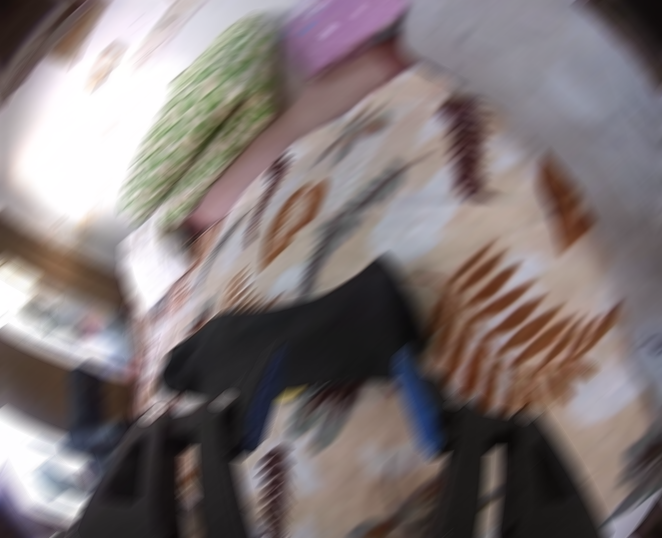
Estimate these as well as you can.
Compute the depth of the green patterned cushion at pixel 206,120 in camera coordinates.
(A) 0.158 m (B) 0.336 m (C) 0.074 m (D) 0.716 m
B

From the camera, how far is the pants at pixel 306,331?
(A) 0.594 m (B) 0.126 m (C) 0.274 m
C

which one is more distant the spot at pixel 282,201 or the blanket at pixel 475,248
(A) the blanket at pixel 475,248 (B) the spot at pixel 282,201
B

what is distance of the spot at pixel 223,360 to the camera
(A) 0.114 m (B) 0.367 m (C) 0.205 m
B

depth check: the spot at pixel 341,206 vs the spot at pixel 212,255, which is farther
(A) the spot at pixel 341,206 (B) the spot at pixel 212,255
B

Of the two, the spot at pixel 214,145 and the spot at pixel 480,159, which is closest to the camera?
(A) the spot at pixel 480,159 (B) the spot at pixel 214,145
A

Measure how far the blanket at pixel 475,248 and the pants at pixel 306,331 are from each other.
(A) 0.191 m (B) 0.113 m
A

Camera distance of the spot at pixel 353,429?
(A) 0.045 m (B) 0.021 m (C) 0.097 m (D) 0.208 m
D

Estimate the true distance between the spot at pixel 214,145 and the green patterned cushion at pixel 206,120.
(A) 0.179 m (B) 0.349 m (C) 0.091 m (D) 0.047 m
C

